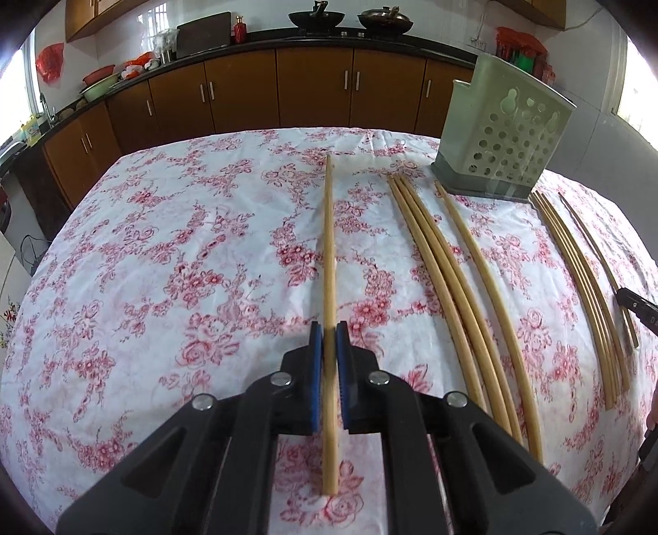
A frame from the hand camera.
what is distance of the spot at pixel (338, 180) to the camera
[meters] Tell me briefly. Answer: The spot at pixel (338, 180) is at a depth of 0.211 metres.
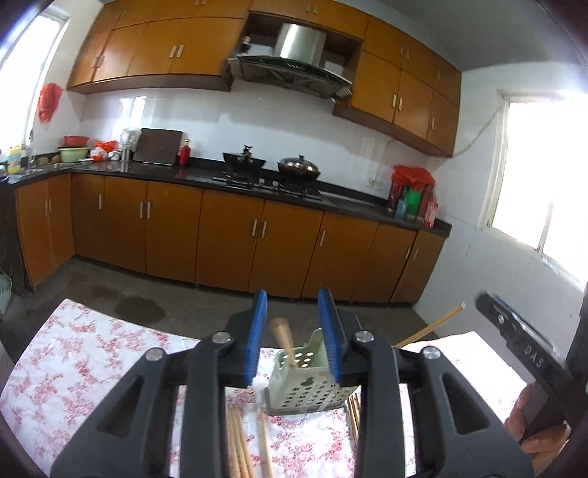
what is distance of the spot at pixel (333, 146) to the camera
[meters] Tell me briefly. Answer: The spot at pixel (333, 146) is at a depth of 1.735 metres.
